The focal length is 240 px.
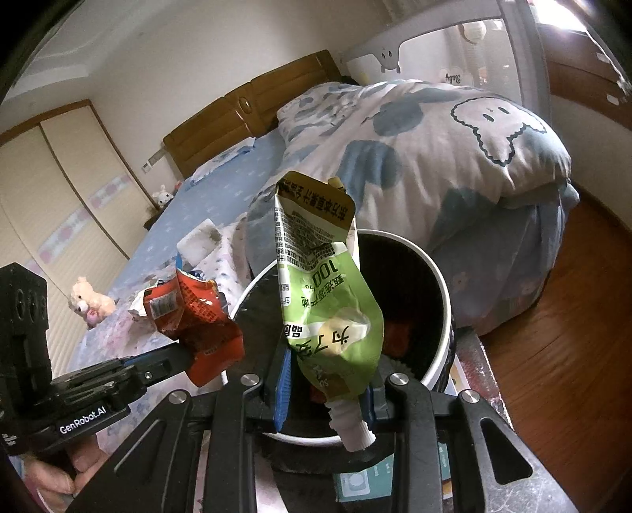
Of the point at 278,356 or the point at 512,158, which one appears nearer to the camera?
the point at 278,356

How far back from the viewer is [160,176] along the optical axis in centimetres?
205.7

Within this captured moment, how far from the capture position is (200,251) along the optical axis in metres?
0.395

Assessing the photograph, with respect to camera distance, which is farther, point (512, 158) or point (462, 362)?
point (462, 362)

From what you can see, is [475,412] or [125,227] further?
[125,227]

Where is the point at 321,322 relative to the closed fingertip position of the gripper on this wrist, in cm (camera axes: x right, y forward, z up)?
(-0.1, -3.8, 1.7)

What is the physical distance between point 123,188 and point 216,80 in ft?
4.698

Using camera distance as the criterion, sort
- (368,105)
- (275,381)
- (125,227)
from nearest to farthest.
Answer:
(275,381)
(368,105)
(125,227)

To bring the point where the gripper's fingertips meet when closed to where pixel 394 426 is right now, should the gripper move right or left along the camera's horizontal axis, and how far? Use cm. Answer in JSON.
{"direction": "right", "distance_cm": 2.3}

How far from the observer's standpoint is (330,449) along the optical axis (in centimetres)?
12.6

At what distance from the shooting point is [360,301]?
0.295 feet

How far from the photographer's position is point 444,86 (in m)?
0.381

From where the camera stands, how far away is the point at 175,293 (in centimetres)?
13.9

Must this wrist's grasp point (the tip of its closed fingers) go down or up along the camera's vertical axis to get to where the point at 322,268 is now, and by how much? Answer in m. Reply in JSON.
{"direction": "up", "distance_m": 0.038}

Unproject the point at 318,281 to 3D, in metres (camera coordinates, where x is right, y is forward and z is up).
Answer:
(-0.001, 0.104, -0.004)

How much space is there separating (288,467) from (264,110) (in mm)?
2344

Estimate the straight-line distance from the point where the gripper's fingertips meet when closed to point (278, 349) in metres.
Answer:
0.041

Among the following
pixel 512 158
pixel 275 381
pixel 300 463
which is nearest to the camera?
pixel 275 381

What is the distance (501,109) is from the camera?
0.244m

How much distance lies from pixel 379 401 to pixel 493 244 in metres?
0.406

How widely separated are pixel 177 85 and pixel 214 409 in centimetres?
267.6

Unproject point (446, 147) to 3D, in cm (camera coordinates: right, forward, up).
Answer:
(16.1, 25.6, 16.0)

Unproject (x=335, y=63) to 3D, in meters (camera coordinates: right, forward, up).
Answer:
(0.125, 1.577, 1.843)

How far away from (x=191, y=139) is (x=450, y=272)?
2.427 m

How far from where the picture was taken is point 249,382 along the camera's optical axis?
75 millimetres

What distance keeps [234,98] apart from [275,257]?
85.36 inches

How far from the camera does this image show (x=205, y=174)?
5.525 feet
